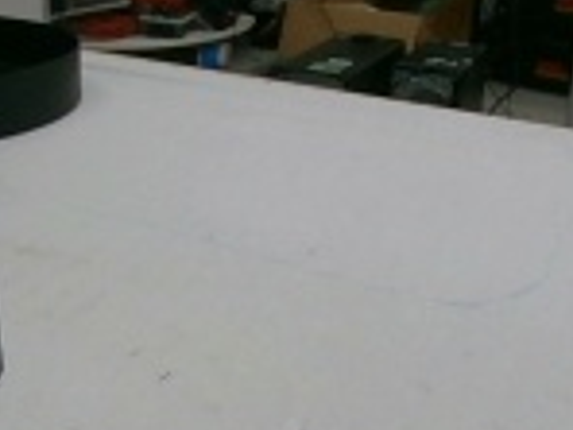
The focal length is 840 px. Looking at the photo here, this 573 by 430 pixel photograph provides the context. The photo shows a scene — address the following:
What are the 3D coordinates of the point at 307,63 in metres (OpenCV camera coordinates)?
(0.043, -0.314, 1.748)

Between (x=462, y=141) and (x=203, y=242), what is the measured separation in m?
0.167

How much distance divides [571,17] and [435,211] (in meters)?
2.630

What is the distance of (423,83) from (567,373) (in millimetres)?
1589

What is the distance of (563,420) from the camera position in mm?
217

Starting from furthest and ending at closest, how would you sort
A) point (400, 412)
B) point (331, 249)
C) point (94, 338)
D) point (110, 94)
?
point (110, 94), point (331, 249), point (94, 338), point (400, 412)

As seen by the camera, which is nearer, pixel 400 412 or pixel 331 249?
pixel 400 412

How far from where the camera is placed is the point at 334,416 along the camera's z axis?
21.5 centimetres

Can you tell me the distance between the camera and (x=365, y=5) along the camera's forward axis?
2.795 metres

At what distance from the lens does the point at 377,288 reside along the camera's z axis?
277 mm

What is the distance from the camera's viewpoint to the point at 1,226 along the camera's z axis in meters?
0.314

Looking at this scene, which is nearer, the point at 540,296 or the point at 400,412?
the point at 400,412

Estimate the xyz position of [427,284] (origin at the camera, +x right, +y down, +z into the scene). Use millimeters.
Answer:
(46, 23, 280)

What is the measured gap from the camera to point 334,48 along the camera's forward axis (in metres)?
1.884

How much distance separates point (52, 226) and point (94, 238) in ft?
0.067

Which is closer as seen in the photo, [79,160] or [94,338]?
[94,338]

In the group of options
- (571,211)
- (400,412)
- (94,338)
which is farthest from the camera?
(571,211)

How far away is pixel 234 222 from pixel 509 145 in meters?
0.158

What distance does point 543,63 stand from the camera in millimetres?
2825

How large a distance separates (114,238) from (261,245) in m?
0.054

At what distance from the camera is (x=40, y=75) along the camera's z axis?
1.338 ft

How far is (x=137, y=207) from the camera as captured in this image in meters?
0.332

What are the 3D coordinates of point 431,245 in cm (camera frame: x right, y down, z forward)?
(5.2, 1.1, 30.6)
